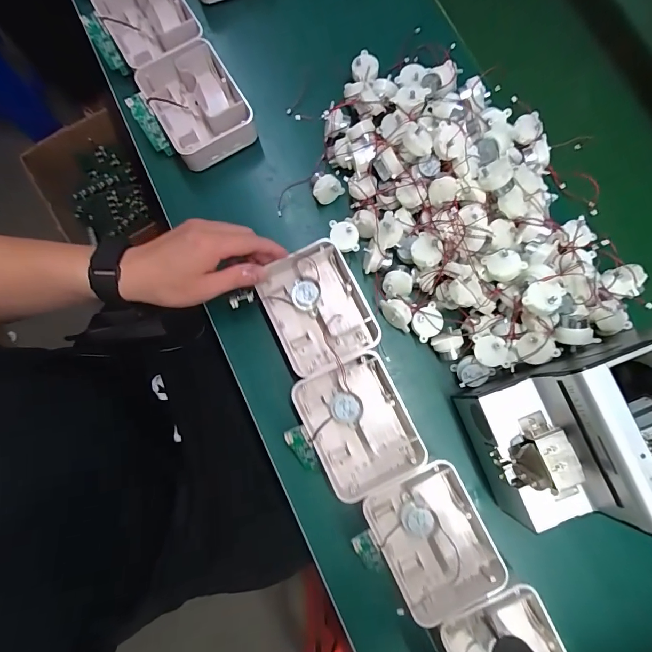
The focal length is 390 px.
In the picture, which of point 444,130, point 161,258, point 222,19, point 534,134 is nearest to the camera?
point 161,258

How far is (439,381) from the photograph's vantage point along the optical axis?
0.44 m

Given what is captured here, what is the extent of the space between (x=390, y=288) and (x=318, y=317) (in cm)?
8.6

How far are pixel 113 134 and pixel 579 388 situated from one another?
3.785 feet

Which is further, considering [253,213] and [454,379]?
[253,213]

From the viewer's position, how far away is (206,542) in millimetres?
473

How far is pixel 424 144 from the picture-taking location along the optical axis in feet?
1.36

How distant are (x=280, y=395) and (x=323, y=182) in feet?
0.85

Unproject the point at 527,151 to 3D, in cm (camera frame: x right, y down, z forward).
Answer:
(23.4, -20.3, 45.6)

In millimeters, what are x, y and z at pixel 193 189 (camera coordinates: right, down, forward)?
(-166, -171, 493)

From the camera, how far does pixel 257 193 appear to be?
48.3cm

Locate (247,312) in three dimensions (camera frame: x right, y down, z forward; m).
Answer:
(-0.092, -0.016, 0.460)

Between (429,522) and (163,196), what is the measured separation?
18.77 inches

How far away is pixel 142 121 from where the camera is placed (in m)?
0.46

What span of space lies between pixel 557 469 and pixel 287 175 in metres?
0.41

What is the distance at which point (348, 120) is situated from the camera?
0.47 metres

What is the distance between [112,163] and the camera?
1.04m

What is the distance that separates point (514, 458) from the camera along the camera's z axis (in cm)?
35.0

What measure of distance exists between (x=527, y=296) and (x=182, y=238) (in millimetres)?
328

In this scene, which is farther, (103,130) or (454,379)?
(103,130)

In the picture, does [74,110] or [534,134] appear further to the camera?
[74,110]

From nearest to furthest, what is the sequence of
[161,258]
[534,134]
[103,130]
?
[161,258]
[534,134]
[103,130]

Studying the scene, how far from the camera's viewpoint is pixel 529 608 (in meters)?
0.39
